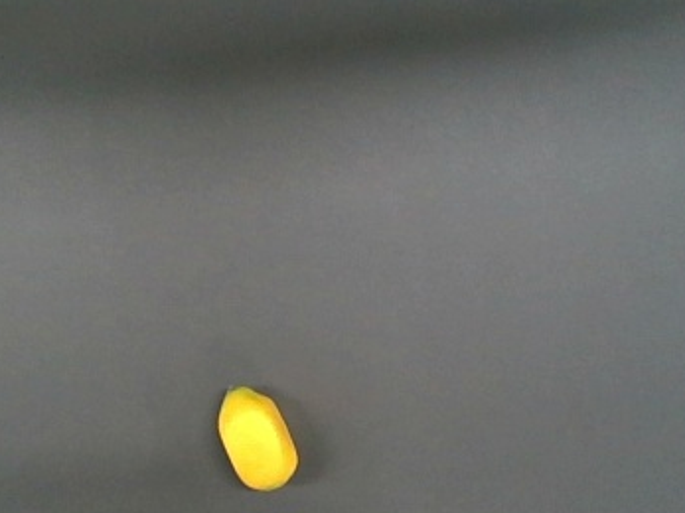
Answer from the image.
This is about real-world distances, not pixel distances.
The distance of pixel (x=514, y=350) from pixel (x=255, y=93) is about twenty-seven centimetres.
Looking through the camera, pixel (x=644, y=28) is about fifty-nine centimetres away.
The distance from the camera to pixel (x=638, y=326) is sixty centimetres.
